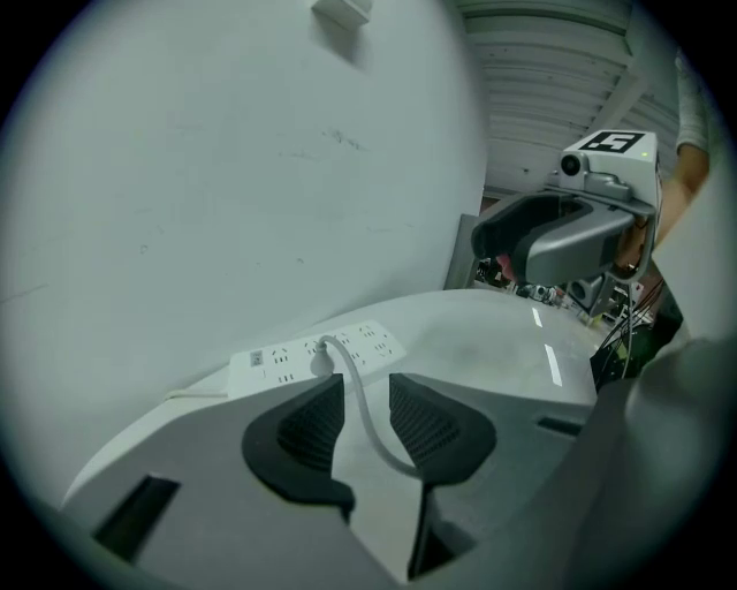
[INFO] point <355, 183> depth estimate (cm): 27.7
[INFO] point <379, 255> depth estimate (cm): 40.6
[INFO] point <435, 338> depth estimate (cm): 31.0
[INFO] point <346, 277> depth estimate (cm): 34.4
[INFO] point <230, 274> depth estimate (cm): 17.8
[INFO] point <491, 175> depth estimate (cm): 348.4
